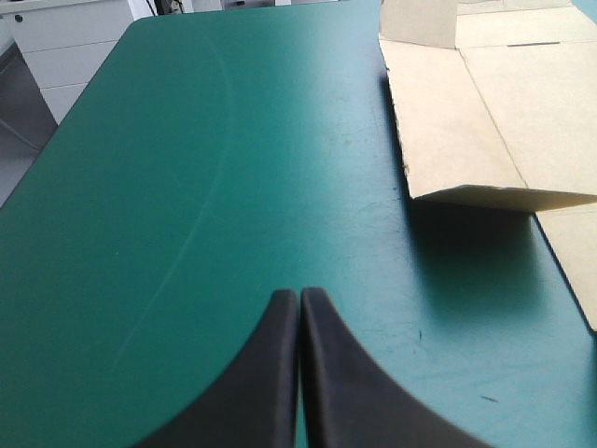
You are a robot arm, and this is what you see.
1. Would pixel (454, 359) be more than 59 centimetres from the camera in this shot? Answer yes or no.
No
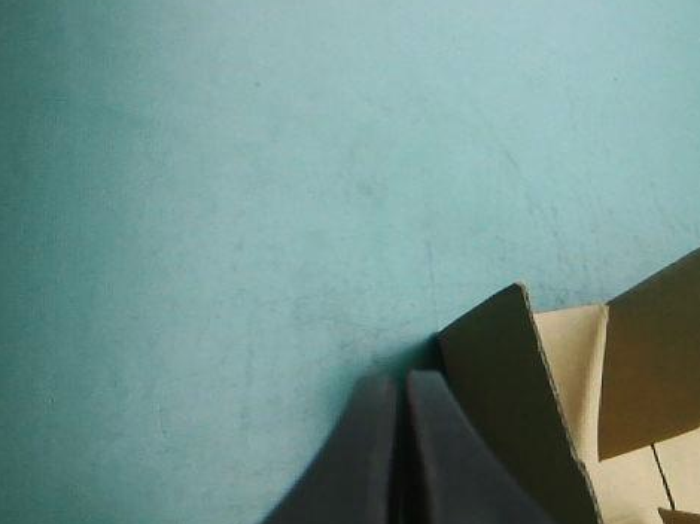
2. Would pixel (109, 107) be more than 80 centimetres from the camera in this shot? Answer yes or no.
No
